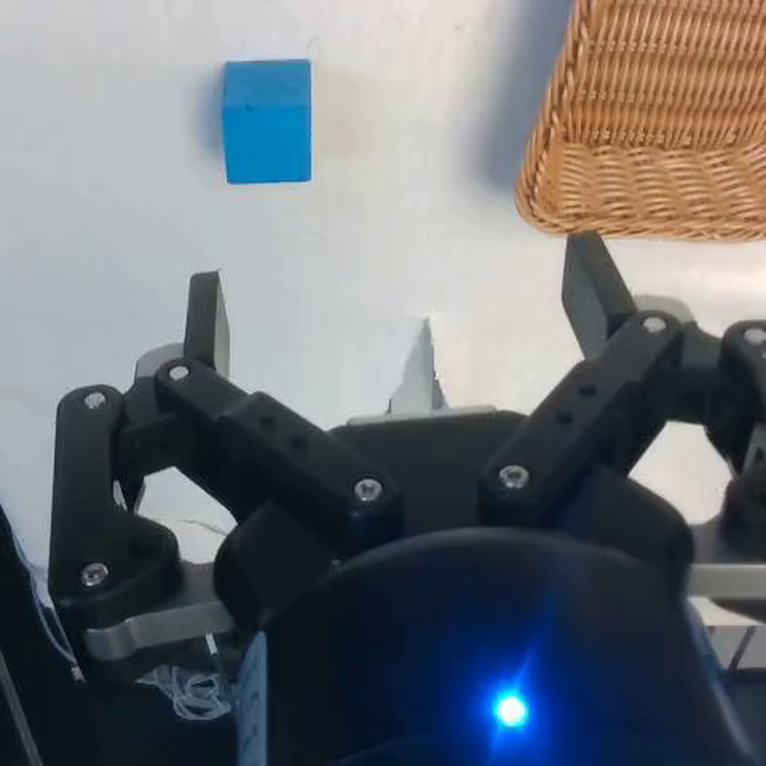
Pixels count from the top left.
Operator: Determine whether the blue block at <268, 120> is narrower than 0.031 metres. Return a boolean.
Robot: false
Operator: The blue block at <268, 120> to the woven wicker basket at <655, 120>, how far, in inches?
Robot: roughly 9 inches
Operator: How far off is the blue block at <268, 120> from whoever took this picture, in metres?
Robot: roughly 0.53 metres
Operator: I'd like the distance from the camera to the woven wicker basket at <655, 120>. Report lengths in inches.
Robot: roughly 22 inches
